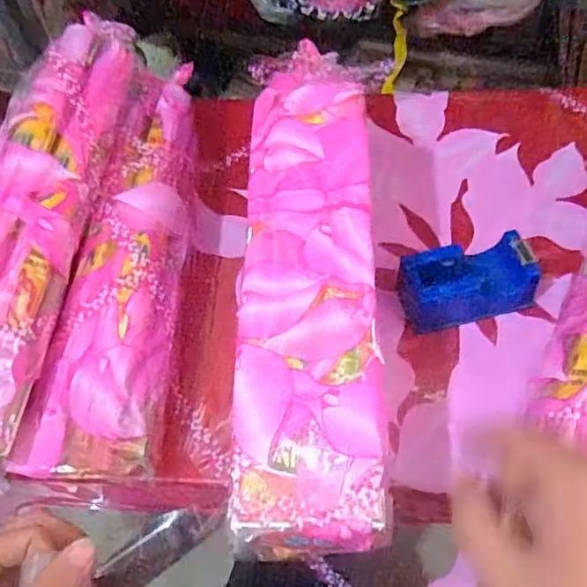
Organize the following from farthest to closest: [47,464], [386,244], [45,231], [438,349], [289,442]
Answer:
[386,244]
[438,349]
[45,231]
[47,464]
[289,442]

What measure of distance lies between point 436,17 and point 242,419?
0.554 metres

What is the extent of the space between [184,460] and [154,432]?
34 millimetres

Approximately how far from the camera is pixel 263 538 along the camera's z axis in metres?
0.306

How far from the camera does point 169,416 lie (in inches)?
17.07

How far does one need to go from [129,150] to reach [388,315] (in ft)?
0.891

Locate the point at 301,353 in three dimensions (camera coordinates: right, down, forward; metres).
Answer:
(0.005, 0.036, 0.346)

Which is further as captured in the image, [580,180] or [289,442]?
[580,180]

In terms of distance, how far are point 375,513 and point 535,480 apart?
0.093 metres

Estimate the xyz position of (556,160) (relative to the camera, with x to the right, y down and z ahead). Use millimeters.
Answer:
(257, -129, 564)

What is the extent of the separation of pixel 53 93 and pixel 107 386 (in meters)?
0.249

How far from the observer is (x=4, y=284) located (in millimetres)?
393

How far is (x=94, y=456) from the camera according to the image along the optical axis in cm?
38.1

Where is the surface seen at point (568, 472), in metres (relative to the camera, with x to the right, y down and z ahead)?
(0.111, 0.072, 0.233)

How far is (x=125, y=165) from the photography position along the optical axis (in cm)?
50.6

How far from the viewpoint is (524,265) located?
0.456m

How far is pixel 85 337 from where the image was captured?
41.7 centimetres

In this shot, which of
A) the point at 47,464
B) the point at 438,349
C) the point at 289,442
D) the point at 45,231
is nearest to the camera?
the point at 289,442

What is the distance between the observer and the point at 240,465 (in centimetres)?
32.0

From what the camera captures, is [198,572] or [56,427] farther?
[198,572]

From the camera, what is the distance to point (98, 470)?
0.378 meters

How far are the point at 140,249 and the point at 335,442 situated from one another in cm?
23.1

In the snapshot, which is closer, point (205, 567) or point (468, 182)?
point (468, 182)
